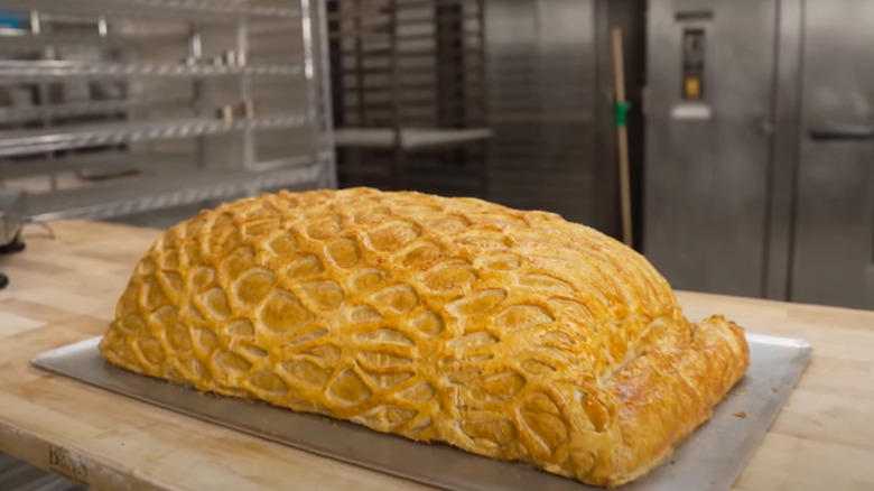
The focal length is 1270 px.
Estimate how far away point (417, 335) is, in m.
1.082
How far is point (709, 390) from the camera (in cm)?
109.4
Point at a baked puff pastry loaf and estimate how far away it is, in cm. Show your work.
Location: (431, 327)
Opposite edges: (131, 278), (736, 377)
Span in pixels = √((736 - 131)² + (377 - 278)²) = 613 px
Physical span ≈ 54.0 cm
Depth = focal length × physical span / span in pixels = 1270 × 54.0 / 613 = 111.9 cm
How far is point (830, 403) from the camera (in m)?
1.122
